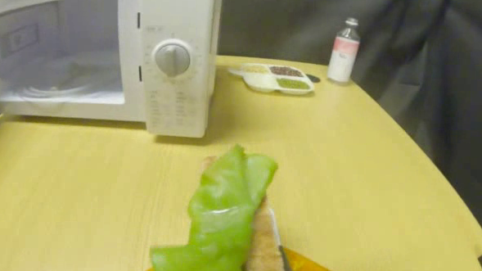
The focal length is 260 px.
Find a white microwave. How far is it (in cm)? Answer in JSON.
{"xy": [96, 55], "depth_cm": 33.8}
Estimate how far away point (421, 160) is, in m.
0.390
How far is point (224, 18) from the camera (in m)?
0.649
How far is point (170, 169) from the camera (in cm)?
32.1
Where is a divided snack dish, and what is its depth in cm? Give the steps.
Location: (275, 80)
Edges: (234, 75), (313, 82)
Span in pixels = sqrt((313 - 234)^2 + (82 - 75)^2) = 79 px
True span: about 18.4 cm
Distance from the camera = focal length * true span / span in pixels = 260 * 18.4 / 79 = 60.6 cm
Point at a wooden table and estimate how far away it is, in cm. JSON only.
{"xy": [54, 201], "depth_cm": 24.7}
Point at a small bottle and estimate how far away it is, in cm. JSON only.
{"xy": [342, 53], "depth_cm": 58.3}
